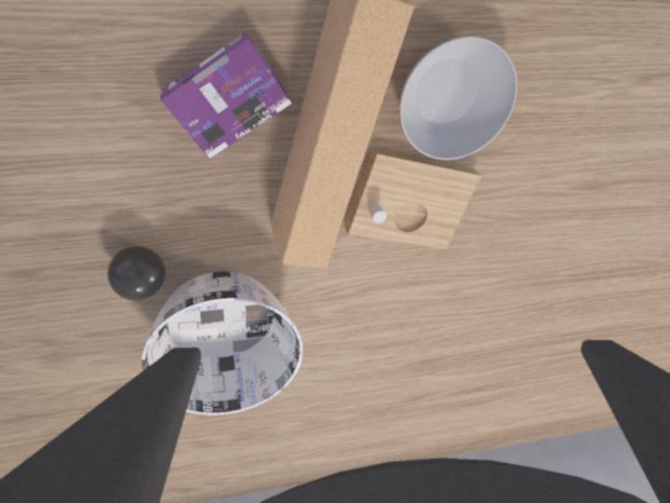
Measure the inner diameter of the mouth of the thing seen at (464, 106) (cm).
8.9

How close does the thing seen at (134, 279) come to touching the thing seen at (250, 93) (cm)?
8.9

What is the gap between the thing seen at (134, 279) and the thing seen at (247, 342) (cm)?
1.3

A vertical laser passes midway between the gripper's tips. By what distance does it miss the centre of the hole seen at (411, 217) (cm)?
19.4

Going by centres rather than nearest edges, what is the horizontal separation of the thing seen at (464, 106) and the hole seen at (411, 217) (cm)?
10.6

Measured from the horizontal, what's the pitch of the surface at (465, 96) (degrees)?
0

